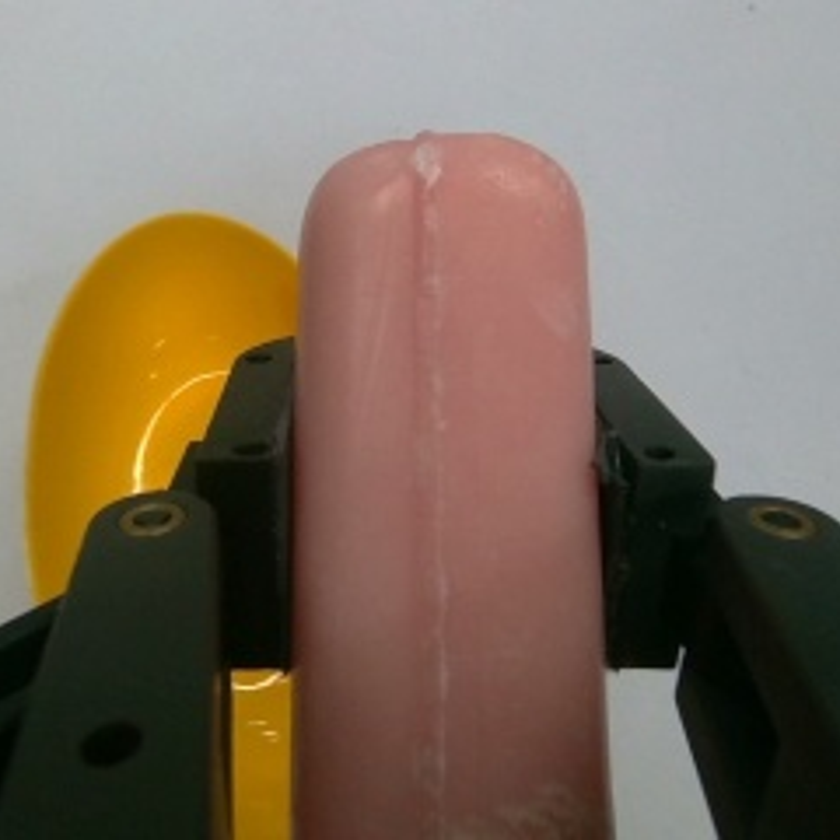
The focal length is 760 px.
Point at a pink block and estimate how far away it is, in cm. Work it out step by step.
Pixel: (449, 544)
Opposite edges: (295, 486), (593, 486)
Size in pixels = 593 - 295 = 298 px
Actual size ~ 3.3 cm
Distance = focal length * actual size / size in pixels = 760 * 3.3 / 298 = 8.4 cm
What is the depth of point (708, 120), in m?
0.27
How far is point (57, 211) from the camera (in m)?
0.23
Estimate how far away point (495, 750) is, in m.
0.07
